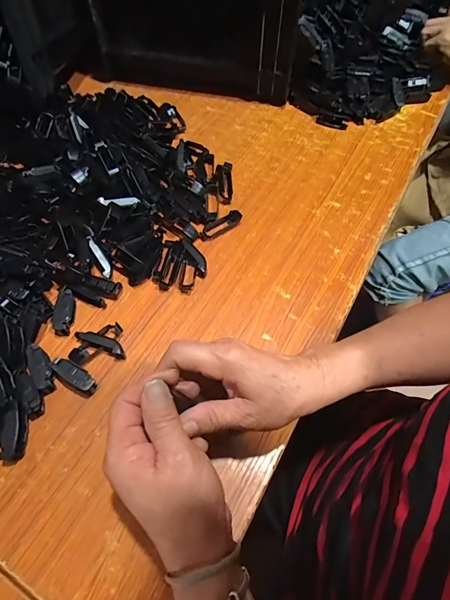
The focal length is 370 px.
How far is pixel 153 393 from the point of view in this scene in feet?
0.834

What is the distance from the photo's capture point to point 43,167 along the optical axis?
17.75 inches

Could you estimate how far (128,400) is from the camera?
265 millimetres

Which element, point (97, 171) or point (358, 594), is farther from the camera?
point (97, 171)

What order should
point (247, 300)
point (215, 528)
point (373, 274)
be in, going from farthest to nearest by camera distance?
point (373, 274), point (247, 300), point (215, 528)

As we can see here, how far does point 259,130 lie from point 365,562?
534 millimetres

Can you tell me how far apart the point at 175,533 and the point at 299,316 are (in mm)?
241

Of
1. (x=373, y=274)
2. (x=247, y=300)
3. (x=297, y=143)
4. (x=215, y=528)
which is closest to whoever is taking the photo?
(x=215, y=528)

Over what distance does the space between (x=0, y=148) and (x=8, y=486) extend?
1.415ft

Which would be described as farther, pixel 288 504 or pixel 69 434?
pixel 288 504

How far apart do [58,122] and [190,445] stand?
489mm

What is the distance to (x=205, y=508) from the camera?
0.226 m

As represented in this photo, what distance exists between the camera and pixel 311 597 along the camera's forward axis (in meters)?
0.323

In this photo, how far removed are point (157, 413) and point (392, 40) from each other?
2.156 ft

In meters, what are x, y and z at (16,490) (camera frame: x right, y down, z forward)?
(-0.177, 0.161, 0.309)

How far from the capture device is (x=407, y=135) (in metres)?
0.537

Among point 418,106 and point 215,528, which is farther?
point 418,106

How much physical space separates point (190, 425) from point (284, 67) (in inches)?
20.30

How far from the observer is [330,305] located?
40.1 cm

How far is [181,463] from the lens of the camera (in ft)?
0.758

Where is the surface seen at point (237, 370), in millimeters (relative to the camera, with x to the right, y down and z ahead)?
(9, 52, 269)

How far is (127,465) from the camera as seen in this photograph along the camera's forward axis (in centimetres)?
23.3

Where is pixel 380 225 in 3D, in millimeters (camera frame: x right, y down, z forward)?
(193, -92, 456)
